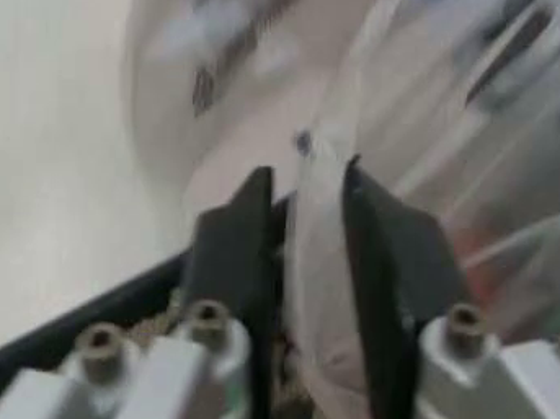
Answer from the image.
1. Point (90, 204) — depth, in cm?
42.9 centimetres
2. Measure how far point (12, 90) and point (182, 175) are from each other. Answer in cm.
11.8 centimetres
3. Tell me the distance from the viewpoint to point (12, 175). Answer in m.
0.378 metres
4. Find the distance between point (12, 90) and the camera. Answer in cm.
34.3 centimetres
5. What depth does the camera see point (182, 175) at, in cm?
36.4 centimetres
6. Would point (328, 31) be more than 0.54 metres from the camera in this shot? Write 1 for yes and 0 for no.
0
